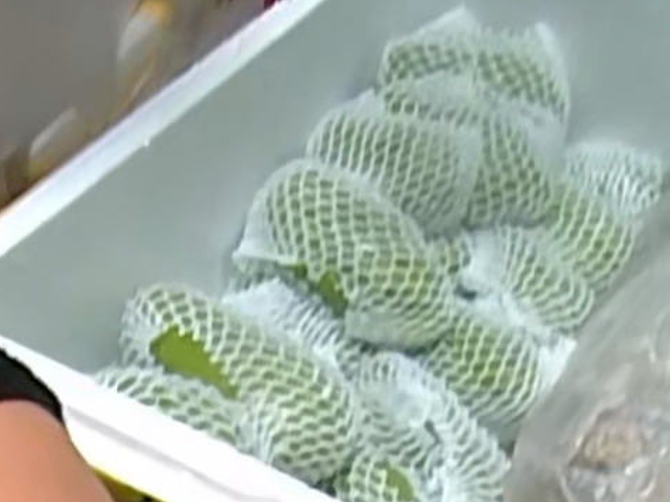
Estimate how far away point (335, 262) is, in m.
0.59
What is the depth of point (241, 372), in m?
0.49
